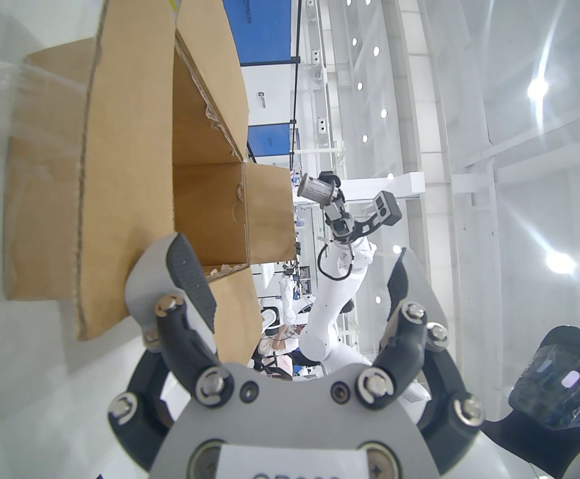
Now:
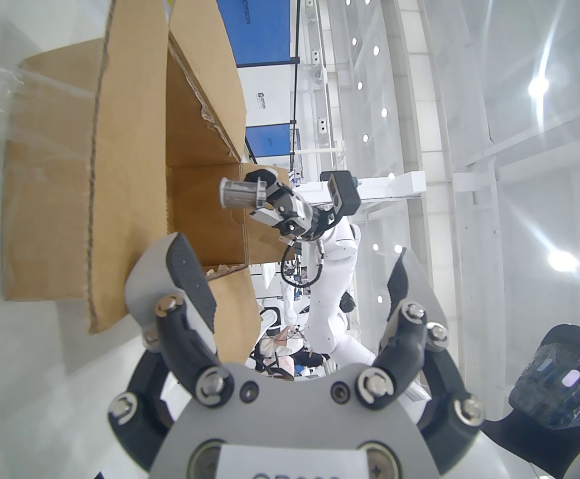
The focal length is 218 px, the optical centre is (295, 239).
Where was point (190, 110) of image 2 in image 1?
[194, 109]
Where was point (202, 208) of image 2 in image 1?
[204, 207]
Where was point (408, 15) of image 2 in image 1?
[409, 16]
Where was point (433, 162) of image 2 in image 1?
[432, 163]
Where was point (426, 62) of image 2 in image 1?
[426, 63]
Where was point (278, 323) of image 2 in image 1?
[277, 322]
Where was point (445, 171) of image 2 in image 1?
[444, 172]
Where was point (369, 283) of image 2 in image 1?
[367, 284]
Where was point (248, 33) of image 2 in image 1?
[248, 32]
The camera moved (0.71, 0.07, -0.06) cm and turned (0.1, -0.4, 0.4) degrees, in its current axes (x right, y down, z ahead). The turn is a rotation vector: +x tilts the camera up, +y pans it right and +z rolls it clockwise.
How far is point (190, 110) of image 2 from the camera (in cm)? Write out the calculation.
In image 1: (194, 109)
Lens distortion: small
Without the rotation = (194, 109) rotated by (-0.1, 0.4, -0.4) degrees = (195, 111)
Parallax in x = 195 - 190 = 5 px, too small to triangulate
Depth ~ 29.1 cm
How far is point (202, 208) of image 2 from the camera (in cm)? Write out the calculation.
In image 1: (204, 207)
Lens distortion: small
Without the rotation = (204, 207) rotated by (-0.1, 0.4, -0.4) degrees = (206, 208)
Parallax in x = 206 - 202 = 4 px, too small to triangulate
Depth ~ 46.3 cm
